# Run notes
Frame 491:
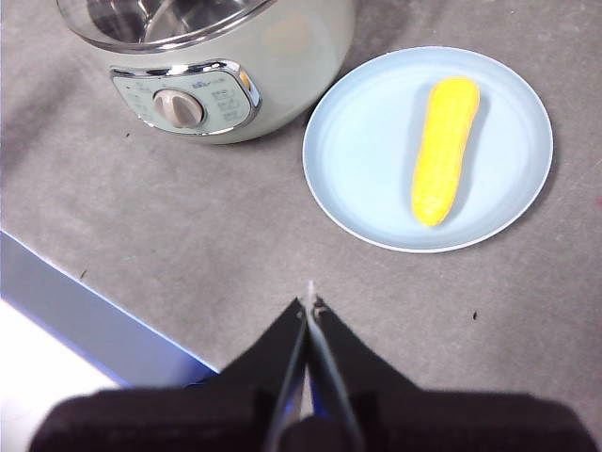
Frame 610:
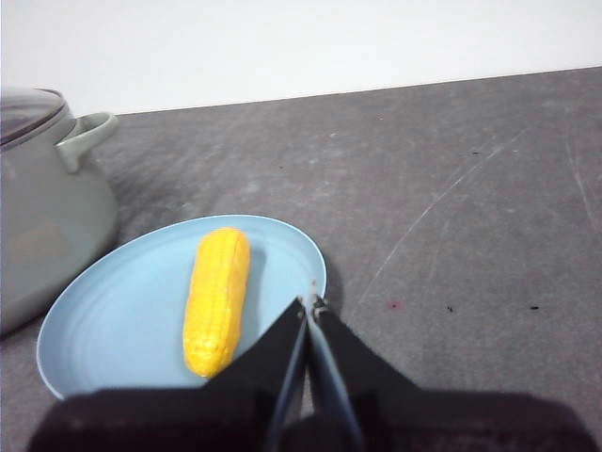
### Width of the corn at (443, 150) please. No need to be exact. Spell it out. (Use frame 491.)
thirty-four millimetres

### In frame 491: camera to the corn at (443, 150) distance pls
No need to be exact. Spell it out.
three hundred thirty-four millimetres

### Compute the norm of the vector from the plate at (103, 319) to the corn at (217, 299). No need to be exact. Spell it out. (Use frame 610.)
one hundred five millimetres

